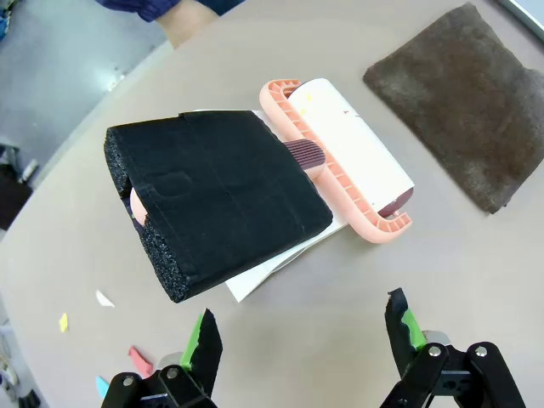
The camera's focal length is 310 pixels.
the white roll at pixel (354, 157) to the spot at (226, 158) depth separation - 48 millimeters
the thick black foam handle at pixel (217, 199) depth from viewpoint - 119 millimeters
straight-line distance the white roll at pixel (354, 157) to the spot at (66, 101) - 1362 millimeters
the spot at (432, 244) z distance from camera - 220 millimeters
3D dist the spot at (291, 364) to the thick black foam handle at pixel (217, 199) - 168 millimeters
distance from the spot at (448, 101) to the spot at (432, 244) - 123 millimeters
farther item, the spot at (66, 101) vs the spot at (291, 364) - the spot at (66, 101)
